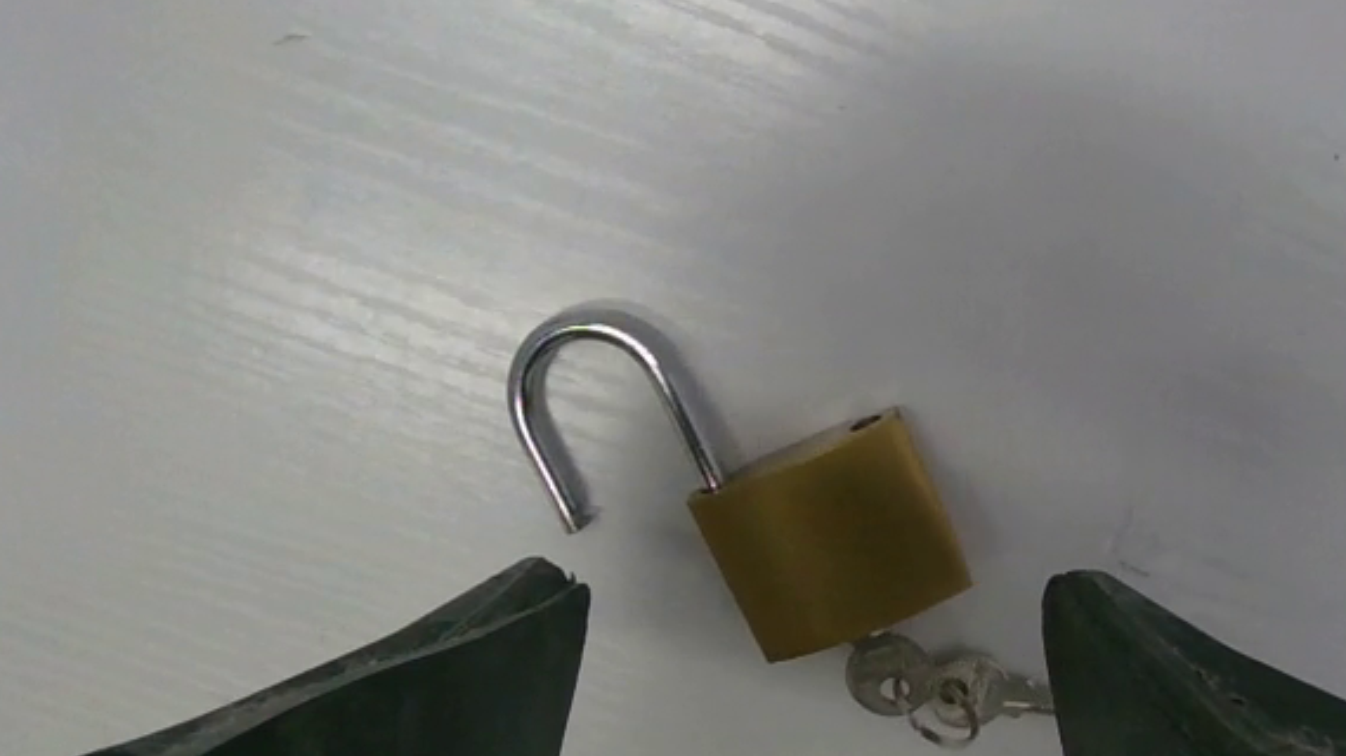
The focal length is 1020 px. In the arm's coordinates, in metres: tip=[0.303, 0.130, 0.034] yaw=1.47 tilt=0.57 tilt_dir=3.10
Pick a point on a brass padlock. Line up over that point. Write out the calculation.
Brass padlock: at (825, 542)
Where the gripper would land: (813, 550)
Error right in the picture ≈ 0.002 m
Error up in the picture ≈ 0.002 m
Picture right, in the arm's axes = (cos(yaw), sin(yaw)) = (cos(1.47), sin(1.47)) = (0.101, 0.995)
Picture up, in the arm's axes = (-sin(yaw), cos(yaw)) = (-0.995, 0.101)
Move = error right × picture right + error up × picture up = 0.002 × (0.101, 0.995) + 0.002 × (-0.995, 0.101) = (-0.002, 0.002) m
New position = tip + move = (0.303, 0.130) + (-0.002, 0.002) = (0.301, 0.132) m
Length of the move = √((-0.002)² + 0.002²) = 0.003 m
Already lined up (within 0.02 m)? 0.003 < 0.02, so yes
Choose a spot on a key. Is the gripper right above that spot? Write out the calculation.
Key: at (945, 691)
Where the gripper would land: (813, 550)
Error right in the picture ≈ 0.022 m
Error up in the picture ≈ -0.030 m
Picture right, in the arm's axes = (cos(yaw), sin(yaw)) = (cos(1.47), sin(1.47)) = (0.101, 0.995)
Picture up, in the arm's axes = (-sin(yaw), cos(yaw)) = (-0.995, 0.101)
Move = error right × picture right + error up × picture up = 0.022 × (0.101, 0.995) + (-0.030) × (-0.995, 0.101) = (0.032, 0.019) m
New position = tip + move = (0.303, 0.130) + (0.032, 0.019) = (0.335, 0.149) m
Length of the move = √(0.032² + 0.019²) = 0.037 m
Lined up (within 0.02 m)? 0.037 ≥ 0.02, so no
